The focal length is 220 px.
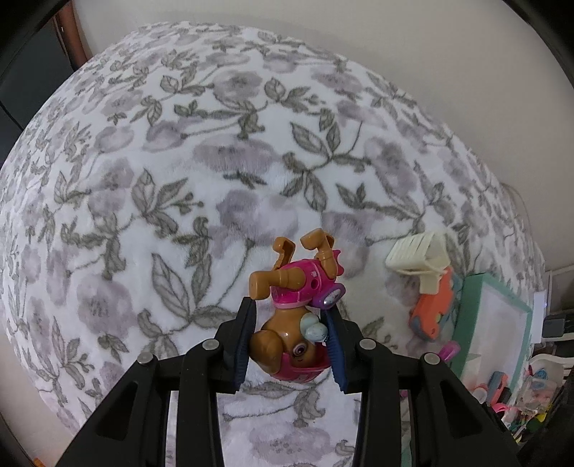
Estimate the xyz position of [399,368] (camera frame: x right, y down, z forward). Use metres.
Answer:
(0.042, 0.045, 0.065)

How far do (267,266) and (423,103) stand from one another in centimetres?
37.7

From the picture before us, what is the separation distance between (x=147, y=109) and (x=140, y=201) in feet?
0.443

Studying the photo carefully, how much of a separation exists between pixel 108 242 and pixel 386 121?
0.344 m

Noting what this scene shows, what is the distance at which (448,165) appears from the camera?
0.235 m

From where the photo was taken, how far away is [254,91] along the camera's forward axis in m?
0.216

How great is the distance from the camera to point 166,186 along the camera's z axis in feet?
0.571

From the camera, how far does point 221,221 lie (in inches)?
6.92

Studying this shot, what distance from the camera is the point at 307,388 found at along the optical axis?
155 mm

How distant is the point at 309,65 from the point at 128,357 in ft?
1.368

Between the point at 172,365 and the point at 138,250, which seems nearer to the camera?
the point at 172,365

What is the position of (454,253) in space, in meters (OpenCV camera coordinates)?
(0.198, 0.008, 0.204)

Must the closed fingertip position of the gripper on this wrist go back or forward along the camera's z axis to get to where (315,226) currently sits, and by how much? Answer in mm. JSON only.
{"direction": "forward", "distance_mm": 51}

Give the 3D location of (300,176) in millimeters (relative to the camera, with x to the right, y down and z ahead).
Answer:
(13, -64, 193)

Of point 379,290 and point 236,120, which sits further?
point 236,120

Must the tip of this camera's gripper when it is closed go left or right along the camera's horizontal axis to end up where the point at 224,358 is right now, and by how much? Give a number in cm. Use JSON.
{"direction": "left", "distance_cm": 2.2}

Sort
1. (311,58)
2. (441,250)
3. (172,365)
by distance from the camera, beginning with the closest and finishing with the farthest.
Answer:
(172,365) → (441,250) → (311,58)

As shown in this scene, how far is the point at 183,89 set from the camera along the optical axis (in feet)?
0.677

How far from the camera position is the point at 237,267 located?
0.170 m

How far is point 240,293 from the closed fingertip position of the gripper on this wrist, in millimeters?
49

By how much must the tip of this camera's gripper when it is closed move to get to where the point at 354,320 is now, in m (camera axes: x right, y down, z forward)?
(0.058, 0.027, 0.042)

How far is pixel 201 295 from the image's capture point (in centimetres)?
16.1

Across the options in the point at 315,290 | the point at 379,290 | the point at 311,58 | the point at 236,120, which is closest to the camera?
the point at 315,290

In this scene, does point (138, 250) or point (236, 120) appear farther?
point (236, 120)

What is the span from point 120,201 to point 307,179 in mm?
182

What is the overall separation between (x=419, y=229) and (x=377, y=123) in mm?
142

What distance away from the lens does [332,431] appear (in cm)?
14.7
